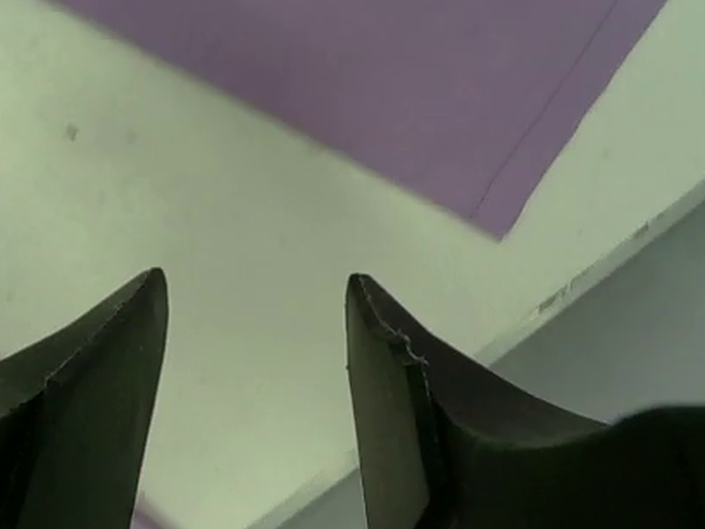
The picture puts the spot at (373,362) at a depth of 0.106 m.
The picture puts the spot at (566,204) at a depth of 0.289 m.
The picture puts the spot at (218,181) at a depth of 0.255 m.
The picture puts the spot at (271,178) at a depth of 0.259 m.
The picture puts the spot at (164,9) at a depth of 0.226 m.
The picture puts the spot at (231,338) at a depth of 0.284 m.
